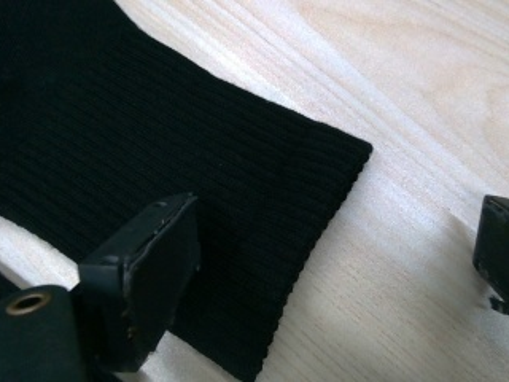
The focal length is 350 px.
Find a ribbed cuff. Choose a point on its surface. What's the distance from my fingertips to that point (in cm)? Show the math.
Where the fingertips would meet: pixel (333, 210), depth ≈ 11.2 cm
Ribbed cuff: pixel (129, 120), depth ≈ 10.3 cm
Ahead = object depth - fingertip depth = 10.3 - 11.2 = -0.9 cm
Right of the fingertips ≈ -6.2 cm
Down from the fingertips ≈ -2.8 cm
Total distance = √(ahead² + right² + down²) = √((-0.9)² + (-6.2)² + (-2.8)²) = 6.9 cm
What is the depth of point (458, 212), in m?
0.109
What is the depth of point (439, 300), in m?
0.102
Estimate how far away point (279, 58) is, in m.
0.127
